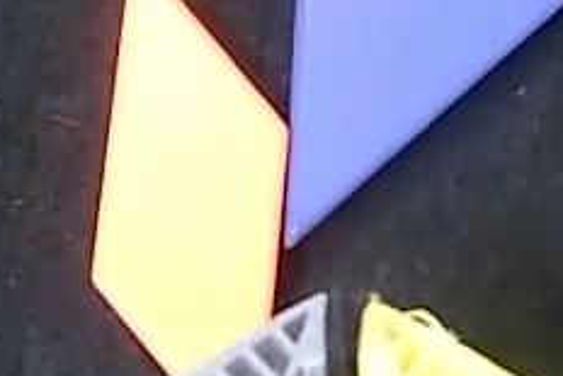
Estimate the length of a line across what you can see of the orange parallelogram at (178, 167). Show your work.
True size ≈ 2.6 cm
Endpoints: (106, 160), (282, 177)
Size in pixels = √((282 - 106)² + (177 - 160)²) = 177 px
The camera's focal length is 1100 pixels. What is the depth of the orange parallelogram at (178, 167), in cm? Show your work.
Depth = focal length · true size / size in pixels = 1100 · 2.6 / 177 = 16.2 cm
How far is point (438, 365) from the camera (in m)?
0.123
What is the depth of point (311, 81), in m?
0.161
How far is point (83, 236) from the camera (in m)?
0.160
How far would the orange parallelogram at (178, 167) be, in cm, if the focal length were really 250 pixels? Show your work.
Depth = focal length · true size / size in pixels = 250 · 2.6 / 177 = 3.7 cm
